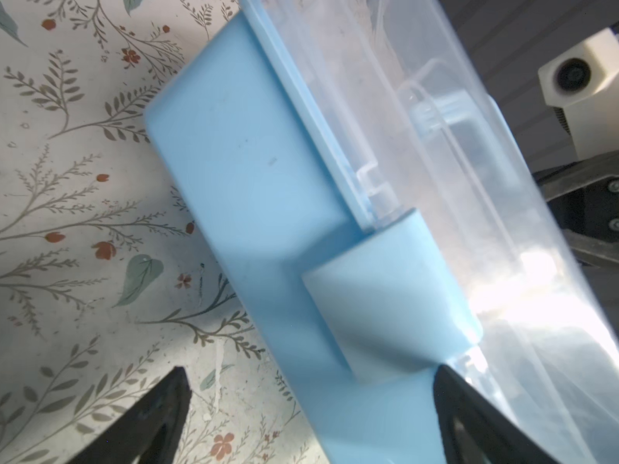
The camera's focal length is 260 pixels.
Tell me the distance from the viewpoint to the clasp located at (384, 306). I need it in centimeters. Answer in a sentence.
From where the picture was taken, the clasp located at (384, 306) is about 9.0 cm away.
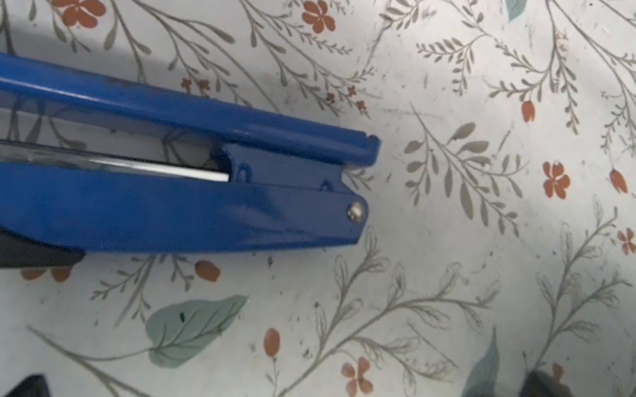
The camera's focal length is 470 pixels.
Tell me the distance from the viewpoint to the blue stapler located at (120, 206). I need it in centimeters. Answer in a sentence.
From where the picture was taken, the blue stapler located at (120, 206) is about 12.6 cm away.
